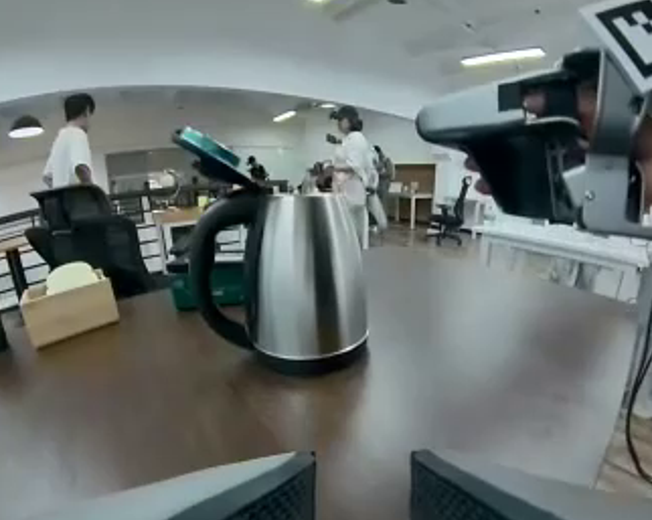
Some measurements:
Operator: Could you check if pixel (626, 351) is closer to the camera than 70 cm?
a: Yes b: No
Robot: a
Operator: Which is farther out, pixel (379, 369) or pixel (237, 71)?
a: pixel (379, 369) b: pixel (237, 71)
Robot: b
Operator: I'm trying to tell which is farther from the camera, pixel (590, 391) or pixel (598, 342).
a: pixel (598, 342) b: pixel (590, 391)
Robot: a
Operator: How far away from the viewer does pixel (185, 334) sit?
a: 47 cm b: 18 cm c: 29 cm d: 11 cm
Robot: a
